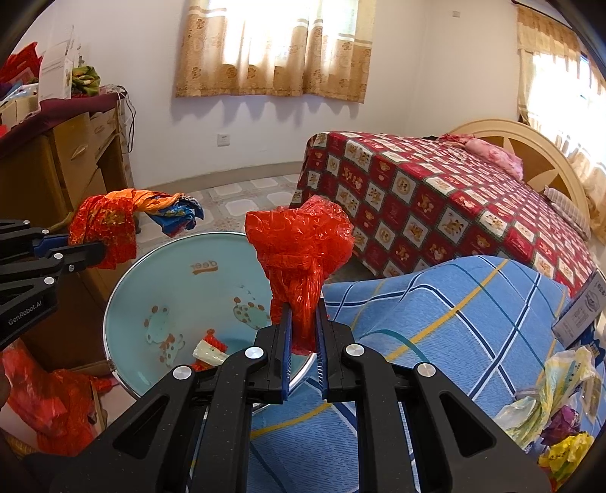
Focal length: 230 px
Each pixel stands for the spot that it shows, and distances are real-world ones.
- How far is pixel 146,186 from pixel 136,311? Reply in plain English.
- The distance from pixel 146,186 to pixel 136,311 is 151.2 cm.
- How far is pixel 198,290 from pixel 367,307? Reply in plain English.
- The distance from pixel 198,290 to pixel 367,307 is 24.4 cm.
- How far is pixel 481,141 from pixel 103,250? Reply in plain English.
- The distance from pixel 481,141 to pixel 103,250 is 238.6 cm.
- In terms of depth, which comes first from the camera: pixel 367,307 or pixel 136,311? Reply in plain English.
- Between pixel 367,307 and pixel 136,311, the one closer to the camera is pixel 136,311.
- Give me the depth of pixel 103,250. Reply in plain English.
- Looking through the camera, pixel 103,250 is about 13.1 cm away.
